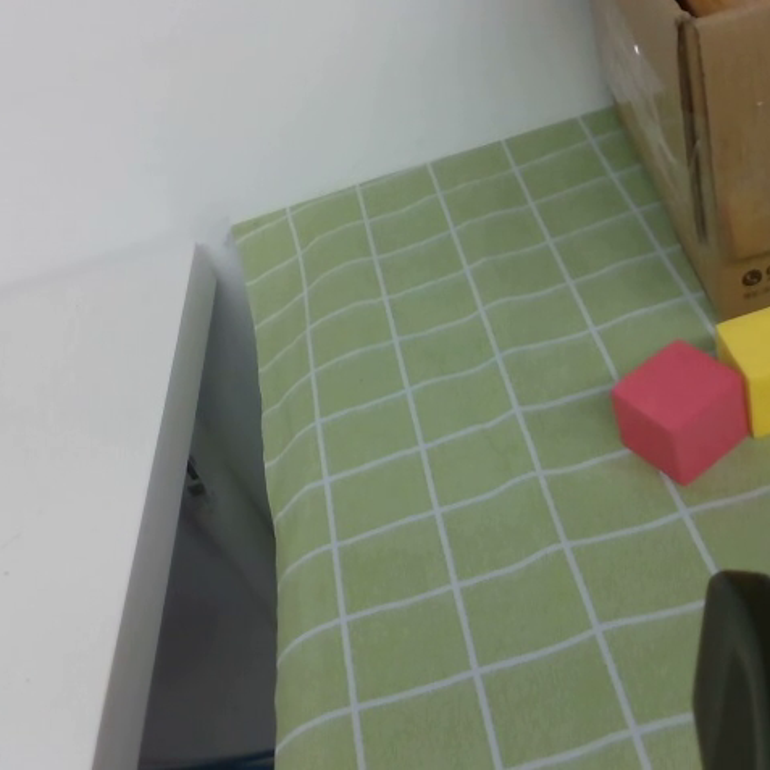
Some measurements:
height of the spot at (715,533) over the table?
0.0 cm.
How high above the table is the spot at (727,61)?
14.8 cm.
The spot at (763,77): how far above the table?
13.6 cm.
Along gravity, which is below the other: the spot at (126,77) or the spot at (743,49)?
The spot at (126,77).
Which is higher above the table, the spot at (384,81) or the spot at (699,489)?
The spot at (384,81).
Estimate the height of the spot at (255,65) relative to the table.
10.6 cm.
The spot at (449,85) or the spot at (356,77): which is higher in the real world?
The spot at (356,77).
